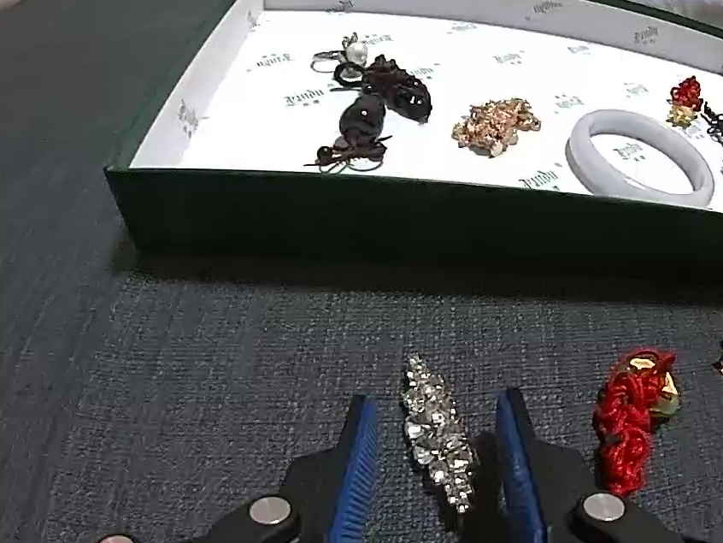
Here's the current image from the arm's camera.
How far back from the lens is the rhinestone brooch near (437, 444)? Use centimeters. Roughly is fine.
The rhinestone brooch near (437, 444) sits about 12 cm away.
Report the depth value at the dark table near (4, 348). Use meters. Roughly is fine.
Estimated at 0.12 m.
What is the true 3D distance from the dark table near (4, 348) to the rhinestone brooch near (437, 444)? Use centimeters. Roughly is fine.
It comes to 14 cm.
